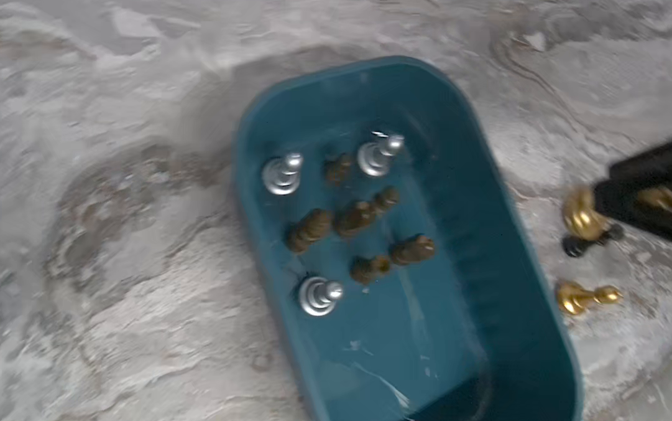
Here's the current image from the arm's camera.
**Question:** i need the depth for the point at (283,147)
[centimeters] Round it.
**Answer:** Roughly 30 cm.

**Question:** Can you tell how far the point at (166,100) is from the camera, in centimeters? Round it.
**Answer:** 28 cm.

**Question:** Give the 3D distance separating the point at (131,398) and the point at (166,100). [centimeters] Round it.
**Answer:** Straight line: 18 cm.

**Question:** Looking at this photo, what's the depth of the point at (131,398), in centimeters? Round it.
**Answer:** Estimated at 22 cm.

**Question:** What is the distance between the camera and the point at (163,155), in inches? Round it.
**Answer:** Around 10 in.

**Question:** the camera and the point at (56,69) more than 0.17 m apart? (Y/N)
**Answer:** Y

